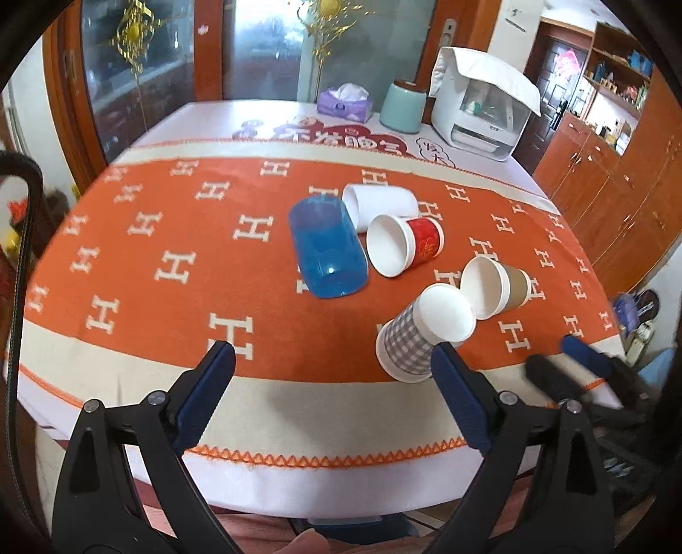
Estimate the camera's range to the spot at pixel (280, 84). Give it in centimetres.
66.7

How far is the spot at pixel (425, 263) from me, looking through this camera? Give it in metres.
0.342

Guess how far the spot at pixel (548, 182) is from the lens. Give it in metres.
1.645

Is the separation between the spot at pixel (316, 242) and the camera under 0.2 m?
no

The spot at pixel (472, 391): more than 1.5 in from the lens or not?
yes

